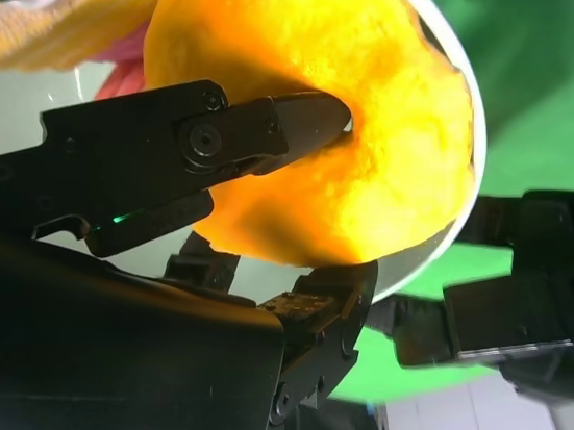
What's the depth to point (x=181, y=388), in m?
Roughly 0.06 m from the viewpoint.
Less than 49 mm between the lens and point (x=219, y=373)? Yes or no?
No.
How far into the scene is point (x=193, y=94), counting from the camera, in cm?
Its depth is about 8 cm.
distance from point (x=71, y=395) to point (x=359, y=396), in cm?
approx 68 cm
